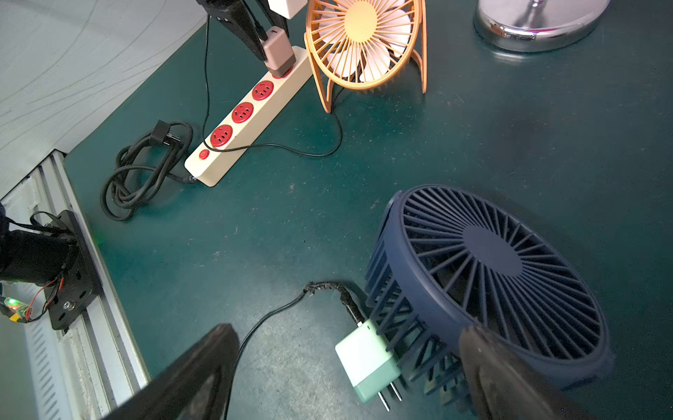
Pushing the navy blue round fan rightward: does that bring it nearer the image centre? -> no
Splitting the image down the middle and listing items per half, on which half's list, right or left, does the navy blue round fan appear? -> right
